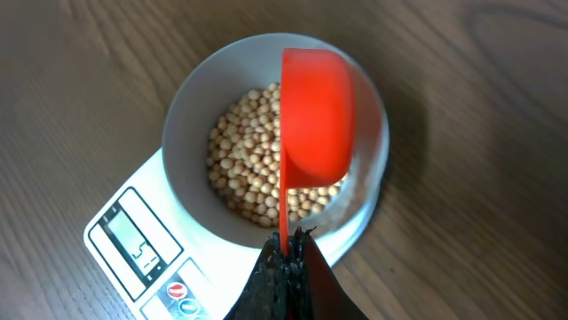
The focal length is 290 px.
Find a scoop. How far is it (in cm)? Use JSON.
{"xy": [316, 89], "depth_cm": 10.6}
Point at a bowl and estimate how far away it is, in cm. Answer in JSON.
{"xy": [240, 69], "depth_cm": 18.0}
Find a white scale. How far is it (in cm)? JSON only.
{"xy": [176, 270], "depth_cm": 20.5}
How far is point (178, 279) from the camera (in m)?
0.204
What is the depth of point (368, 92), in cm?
15.2
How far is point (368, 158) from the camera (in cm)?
15.7
